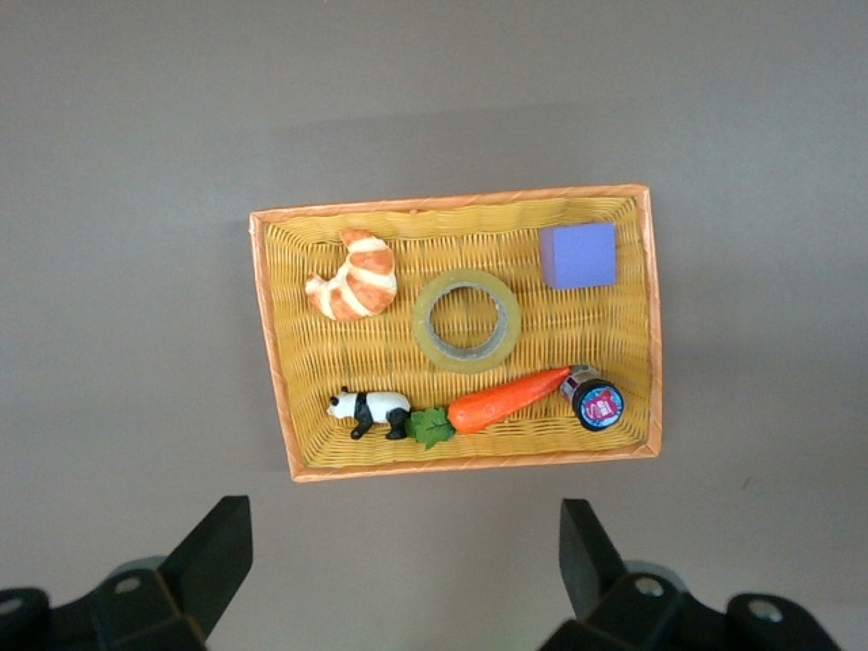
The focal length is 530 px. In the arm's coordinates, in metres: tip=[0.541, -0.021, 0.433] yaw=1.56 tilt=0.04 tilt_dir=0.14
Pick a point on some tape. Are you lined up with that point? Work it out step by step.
Tape: pixel (480, 358)
Where the gripper would land: (426, 343)
Gap right in the image ≈ 0.057 m
Gap up in the image ≈ -0.017 m
Image right, in the arm's axes = (cos(yaw), sin(yaw)) = (cos(1.56), sin(1.56)) = (0.011, 1.000)
Image up, in the arm's axes = (-sin(yaw), cos(yaw)) = (-1.000, 0.011)
Move = gap right × image right + gap up × image up = 0.057 × (0.011, 1.000) + (-0.017) × (-1.000, 0.011) = (0.018, 0.057) m
New position = tip + move = (0.541, -0.021) + (0.018, 0.057) = (0.559, 0.036) m
Distance to move = √(0.018² + 0.057²) = 0.060 m
Lined up (within 0.02 m)? 0.060 ≥ 0.02, so no
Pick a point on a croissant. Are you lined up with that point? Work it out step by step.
Croissant: pixel (362, 288)
Where the gripper would land: (426, 343)
Gap right in the image ≈ -0.064 m
Gap up in the image ≈ 0.059 m
Image right, in the arm's axes = (cos(yaw), sin(yaw)) = (cos(1.56), sin(1.56)) = (0.011, 1.000)
Image up, in the arm's axes = (-sin(yaw), cos(yaw)) = (-1.000, 0.011)
Move = gap right × image right + gap up × image up = -0.064 × (0.011, 1.000) + 0.059 × (-1.000, 0.011) = (-0.060, -0.063) m
New position = tip + move = (0.541, -0.021) + (-0.060, -0.063) = (0.481, -0.084) m
Distance to move = √((-0.060)² + (-0.063)²) = 0.087 m
Lined up (within 0.02 m)? 0.087 ≥ 0.02, so no
